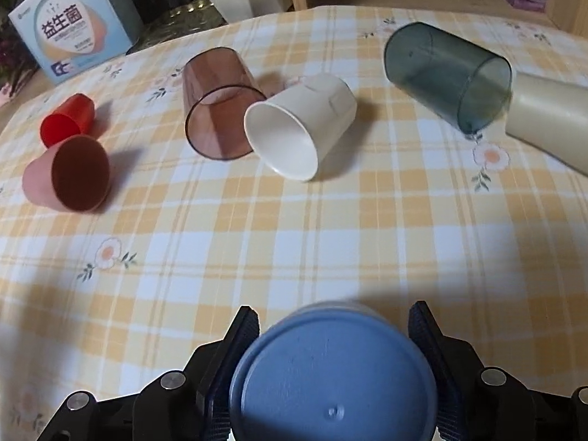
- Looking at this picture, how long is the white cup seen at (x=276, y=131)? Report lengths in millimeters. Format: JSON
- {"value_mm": 83}
